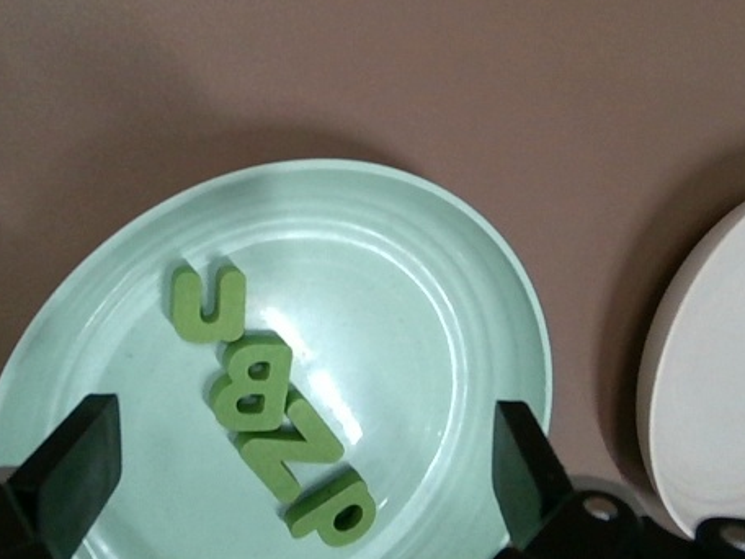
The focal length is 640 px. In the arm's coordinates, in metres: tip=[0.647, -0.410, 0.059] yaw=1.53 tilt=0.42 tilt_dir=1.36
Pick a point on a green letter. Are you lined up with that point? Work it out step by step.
Green letter: at (224, 326)
Going straight down, the gripper lands at: (254, 355)
Gap right in the picture ≈ -0.010 m
Gap up in the picture ≈ 0.013 m
Picture right, in the arm's axes = (cos(yaw), sin(yaw)) = (cos(1.53), sin(1.53)) = (0.041, 0.999)
Picture up, in the arm's axes = (-sin(yaw), cos(yaw)) = (-0.999, 0.041)
Move = gap right × picture right + gap up × picture up = -0.010 × (0.041, 0.999) + 0.013 × (-0.999, 0.041) = (-0.013, -0.009) m
New position = tip + move = (0.647, -0.410) + (-0.013, -0.009) = (0.634, -0.419) m
Distance to move = √((-0.013)² + (-0.009)²) = 0.016 m
Lined up (within 0.02 m)? 0.016 < 0.02, so yes
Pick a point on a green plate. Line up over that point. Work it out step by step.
Green plate: at (402, 304)
Going straight down, the gripper lands at: (254, 355)
Gap right in the picture ≈ 0.059 m
Gap up in the picture ≈ 0.006 m
Picture right, in the arm's axes = (cos(yaw), sin(yaw)) = (cos(1.53), sin(1.53)) = (0.041, 0.999)
Picture up, in the arm's axes = (-sin(yaw), cos(yaw)) = (-0.999, 0.041)
Move = gap right × picture right + gap up × picture up = 0.059 × (0.041, 0.999) + 0.006 × (-0.999, 0.041) = (-0.004, 0.059) m
New position = tip + move = (0.647, -0.410) + (-0.004, 0.059) = (0.643, -0.351) m
Distance to move = √((-0.004)² + 0.059²) = 0.059 m
Lined up to begin with (within 0.02 m)? 0.059 ≥ 0.02, so no
